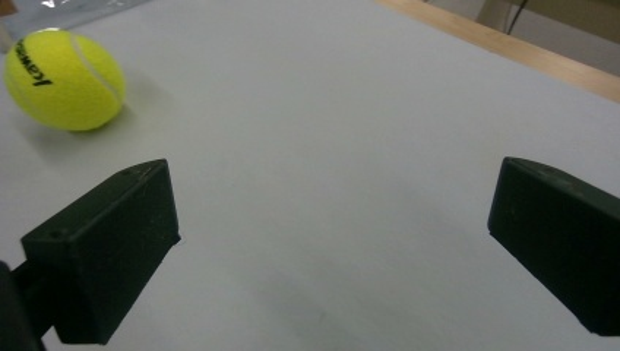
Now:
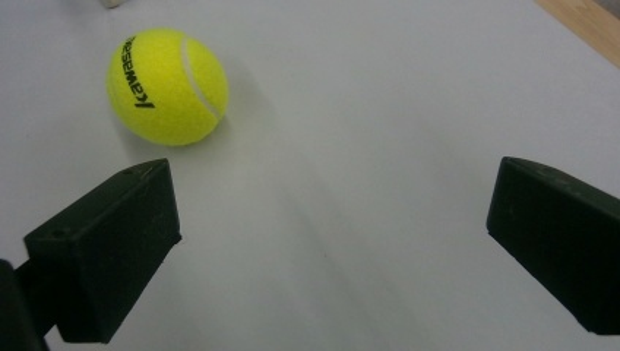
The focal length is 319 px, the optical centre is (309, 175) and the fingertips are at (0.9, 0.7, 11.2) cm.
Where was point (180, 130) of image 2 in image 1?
[81, 105]
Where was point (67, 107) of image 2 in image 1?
out of view
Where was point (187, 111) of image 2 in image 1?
[84, 85]
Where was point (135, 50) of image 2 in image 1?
[27, 41]
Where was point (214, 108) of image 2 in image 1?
[110, 86]
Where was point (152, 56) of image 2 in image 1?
[44, 42]
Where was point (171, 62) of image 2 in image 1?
[62, 45]
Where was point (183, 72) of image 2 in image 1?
[74, 53]
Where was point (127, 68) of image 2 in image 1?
[22, 55]
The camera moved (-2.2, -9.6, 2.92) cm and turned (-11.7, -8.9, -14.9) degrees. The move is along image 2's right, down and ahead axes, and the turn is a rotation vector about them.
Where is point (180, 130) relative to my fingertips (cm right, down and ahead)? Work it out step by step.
Match in image 1: (81, 105)
Lens distortion: small
Corrected for the turn = (81, 105) rotated by (11.7, 8.9, 14.9) degrees = (166, -8)
Parallax in y = -8 - 130 = -138 px
Pixels from centre = -8 - 175 = -183 px
Depth = (focal length * move down - pixels from centre * move ahead) / parallax = (319 * (-9.6) - (-183) * 2.92) / (-138) = (-3062.4 - (-534.36)) / (-138) = -2528.04 / (-138) = 18.3 cm
Right of the camera = (x - centre x) * depth / focal length = (180 - 309) * 18.3 / 319 = -7.4 cm
Down from the camera = (y - centre y) * depth / focal length = (130 - 175) * 18.3 / 319 = -2.6 cm
From the fingertips = (right, down, depth) - fingertips = (-7.4, -2.6, 18.3) - (0.9, 0.7, 11.2) = (-8.3, -3.3, 7.1) cm
If I closed now, would that point be between the fingertips? no
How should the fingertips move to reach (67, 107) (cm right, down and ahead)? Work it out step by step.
Match in image 1: out of view, so can't triangulate
Estimated depth ~ 22.1 cm
Right of the camera = (x - centre x) * depth / focal length = (67 - 309) * 22.1 / 319 = -16.8 cm
Down from the camera = (y - centre y) * depth / focal length = (107 - 175) * 22.1 / 319 = -4.7 cm
From the fingertips = (right, down, depth) - fingertips = (-16.8, -4.7, 22.1) - (0.9, 0.7, 11.2) = (-17.7, -5.4, 10.9) cm
If I closed now, would that point be between the fingertips? no
